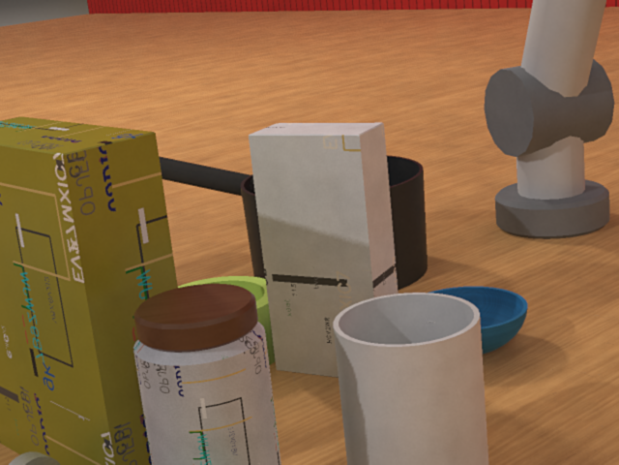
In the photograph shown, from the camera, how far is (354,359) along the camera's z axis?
557mm

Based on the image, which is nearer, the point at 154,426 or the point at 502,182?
the point at 154,426

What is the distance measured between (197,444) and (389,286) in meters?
0.262

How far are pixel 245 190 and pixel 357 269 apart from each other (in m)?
0.247

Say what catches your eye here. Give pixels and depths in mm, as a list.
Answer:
- mug [412,381]: 546 mm
- box [321,232]: 737 mm
- jar [205,378]: 519 mm

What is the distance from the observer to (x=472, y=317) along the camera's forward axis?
0.583 meters

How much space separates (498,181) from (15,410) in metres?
0.743

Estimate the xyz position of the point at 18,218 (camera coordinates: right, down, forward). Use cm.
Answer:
(-16.8, -0.8, 60.9)

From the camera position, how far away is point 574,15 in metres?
0.957

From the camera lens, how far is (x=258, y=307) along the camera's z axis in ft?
2.587

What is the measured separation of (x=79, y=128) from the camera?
62.8 centimetres

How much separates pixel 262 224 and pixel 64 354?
0.648 ft

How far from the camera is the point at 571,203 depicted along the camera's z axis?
1.022 meters

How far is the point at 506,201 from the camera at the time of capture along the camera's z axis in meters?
1.055

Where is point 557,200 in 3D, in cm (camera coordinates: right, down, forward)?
(24.5, -3.2, 103.7)

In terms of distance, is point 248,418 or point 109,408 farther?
point 109,408

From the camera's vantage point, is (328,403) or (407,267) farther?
(407,267)

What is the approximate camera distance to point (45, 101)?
2398 mm
